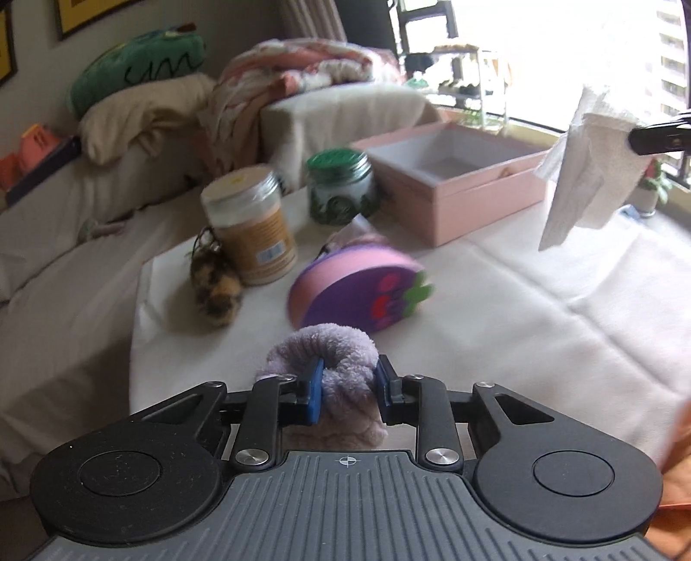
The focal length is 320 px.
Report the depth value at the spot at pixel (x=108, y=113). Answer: Looks like 64.9 centimeters.
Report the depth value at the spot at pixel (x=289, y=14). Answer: Looks like 69.6 centimeters.
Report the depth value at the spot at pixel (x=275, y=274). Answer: Looks like 31.9 centimeters.
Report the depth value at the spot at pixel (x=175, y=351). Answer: Looks like 26.6 centimeters.
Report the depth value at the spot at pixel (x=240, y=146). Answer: Looks like 65.0 centimeters.
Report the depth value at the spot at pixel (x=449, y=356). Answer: Looks like 21.7 centimeters.
